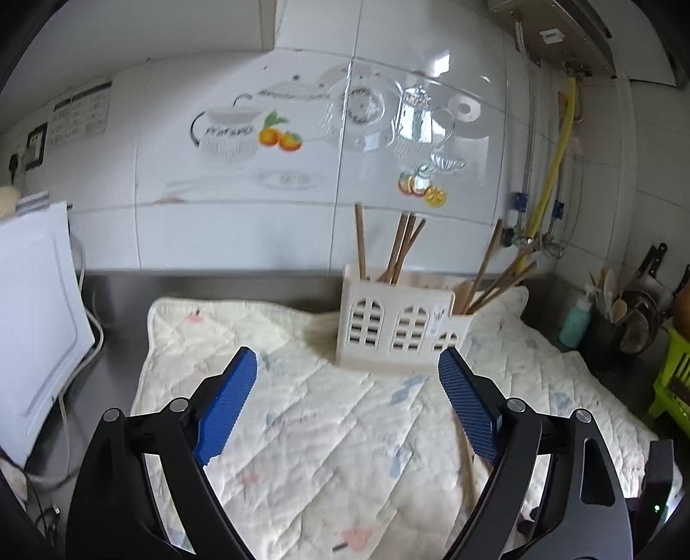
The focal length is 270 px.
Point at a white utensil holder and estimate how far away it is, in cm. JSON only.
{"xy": [401, 327], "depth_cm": 34.9}
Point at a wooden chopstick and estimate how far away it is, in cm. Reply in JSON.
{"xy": [490, 250], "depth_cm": 31.0}
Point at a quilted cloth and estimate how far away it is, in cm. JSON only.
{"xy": [339, 463], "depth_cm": 22.7}
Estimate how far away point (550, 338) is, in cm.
51.2
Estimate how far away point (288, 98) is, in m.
0.316
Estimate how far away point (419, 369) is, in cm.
37.4
